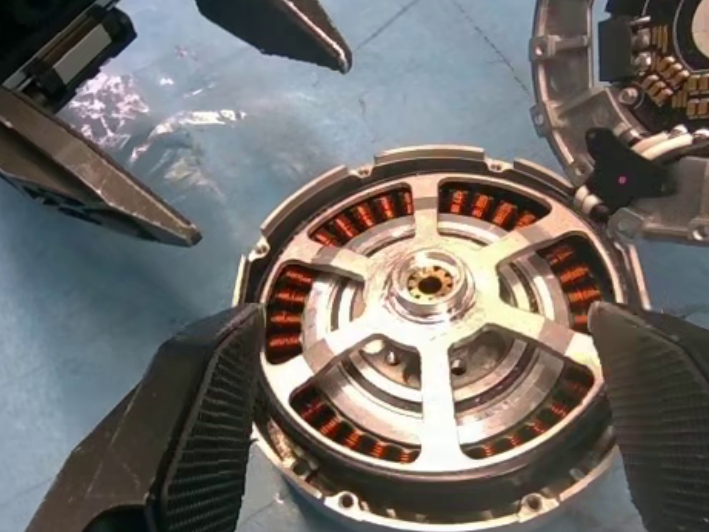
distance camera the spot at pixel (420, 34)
236 millimetres.

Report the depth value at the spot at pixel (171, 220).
It's about 124 millimetres away.

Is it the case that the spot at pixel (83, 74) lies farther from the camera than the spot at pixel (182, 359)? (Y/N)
Y

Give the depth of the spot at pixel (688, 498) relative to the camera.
Close to 75 millimetres.

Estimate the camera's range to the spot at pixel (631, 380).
The spot at pixel (631, 380) sits about 90 millimetres away.

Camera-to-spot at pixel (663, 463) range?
81 millimetres from the camera.

